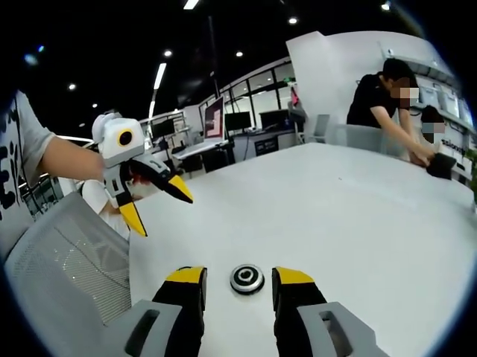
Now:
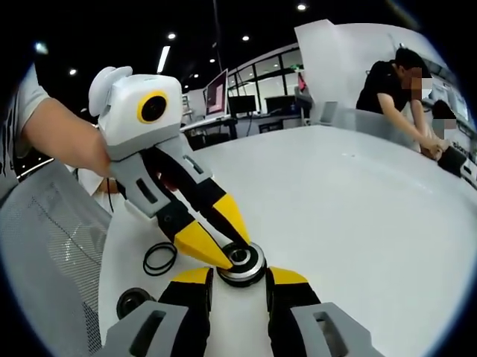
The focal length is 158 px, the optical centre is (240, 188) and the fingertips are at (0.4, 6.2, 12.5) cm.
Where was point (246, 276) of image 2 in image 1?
[251, 287]
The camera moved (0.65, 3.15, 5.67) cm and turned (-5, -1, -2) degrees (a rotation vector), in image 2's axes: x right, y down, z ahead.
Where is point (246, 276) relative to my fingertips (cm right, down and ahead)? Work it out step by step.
In image 1: (251, 287)
Lens distortion: too large to triangulate
Depth by eye: about 10.7 cm
Right of the camera: about 0.5 cm
Down from the camera: about 6.6 cm
From the fingertips = (right, down, depth) - fingertips = (0.5, 6.6, 10.7) - (0.4, 6.2, 12.5) = (0.1, 0.4, -1.8) cm
Would the fingertips close on that exact spot? yes
